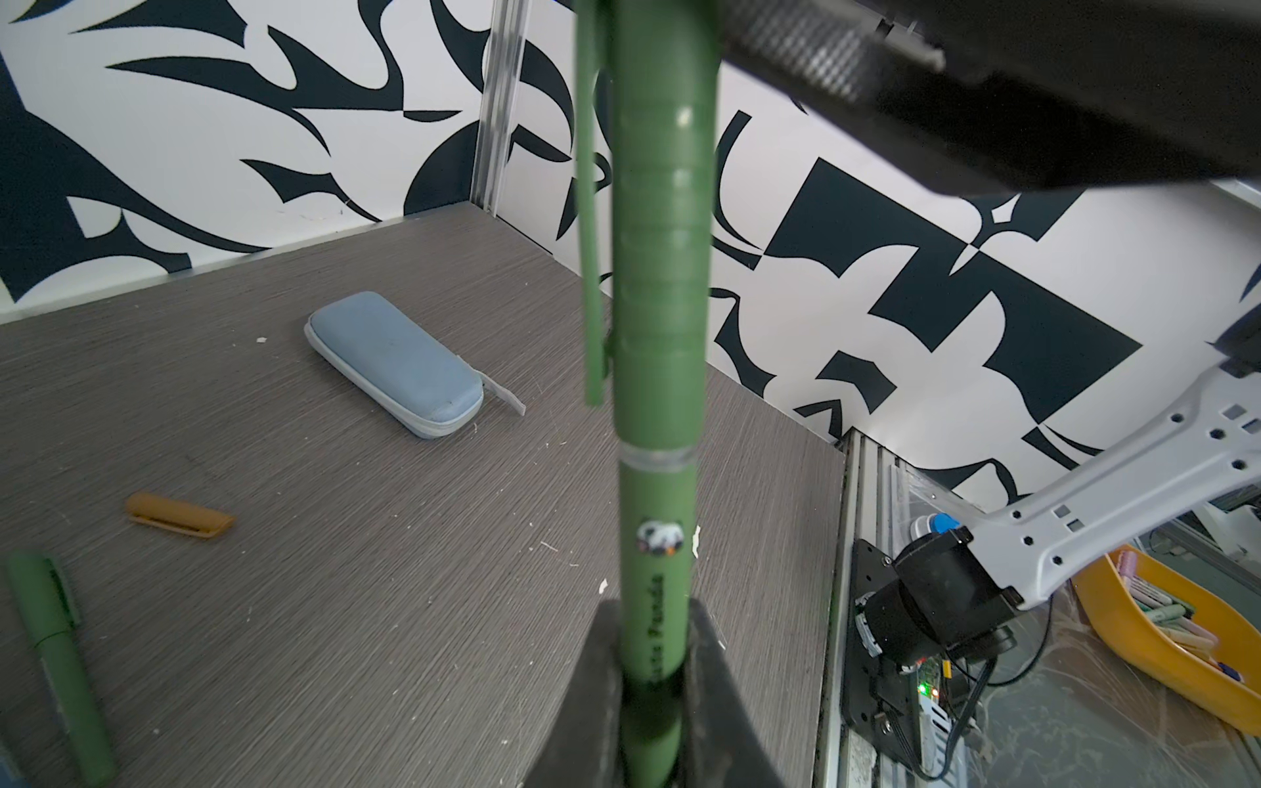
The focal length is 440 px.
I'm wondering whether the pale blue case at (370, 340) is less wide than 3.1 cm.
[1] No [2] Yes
[1]
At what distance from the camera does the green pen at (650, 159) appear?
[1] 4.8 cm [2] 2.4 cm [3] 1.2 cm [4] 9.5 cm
[1]
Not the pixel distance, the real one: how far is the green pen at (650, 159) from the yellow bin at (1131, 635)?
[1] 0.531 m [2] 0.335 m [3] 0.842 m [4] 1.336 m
[3]
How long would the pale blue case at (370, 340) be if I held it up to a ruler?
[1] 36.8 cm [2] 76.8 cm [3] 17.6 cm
[3]
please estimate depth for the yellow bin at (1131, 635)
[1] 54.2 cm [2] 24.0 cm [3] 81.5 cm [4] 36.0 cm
[1]
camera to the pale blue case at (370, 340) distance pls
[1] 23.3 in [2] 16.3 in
[2]
